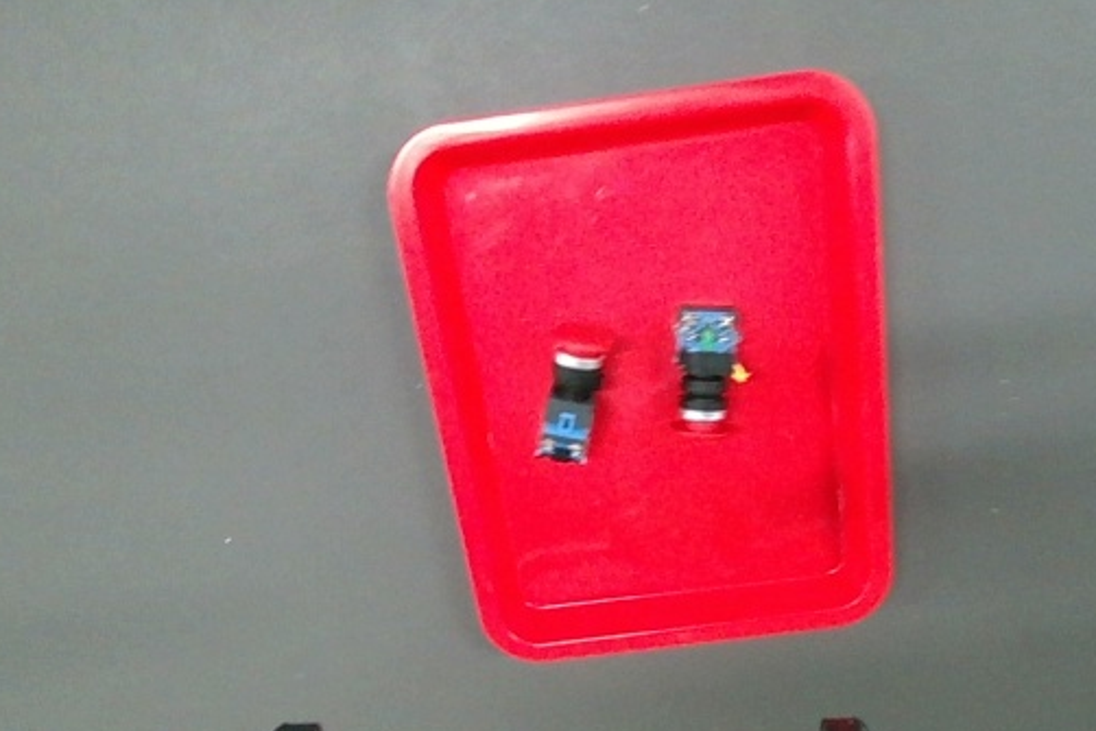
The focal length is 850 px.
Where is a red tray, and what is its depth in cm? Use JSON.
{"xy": [557, 228], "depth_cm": 49.4}
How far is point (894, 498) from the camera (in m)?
0.548
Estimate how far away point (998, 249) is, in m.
0.497
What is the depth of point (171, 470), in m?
0.543
